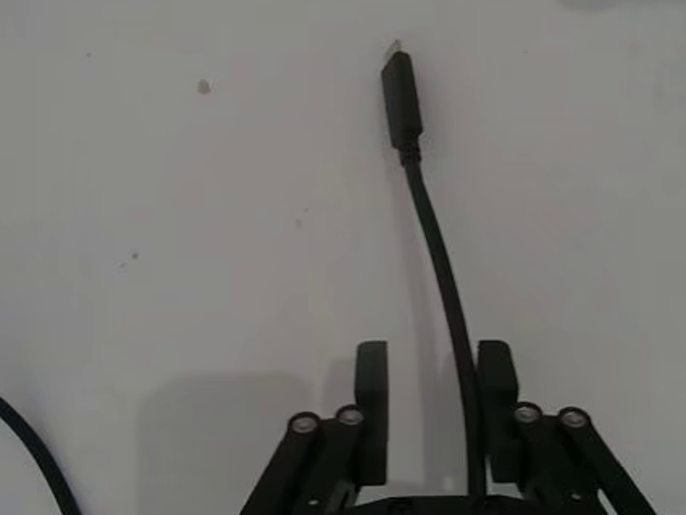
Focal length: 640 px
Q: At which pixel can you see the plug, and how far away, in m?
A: column 402, row 105, 0.188 m
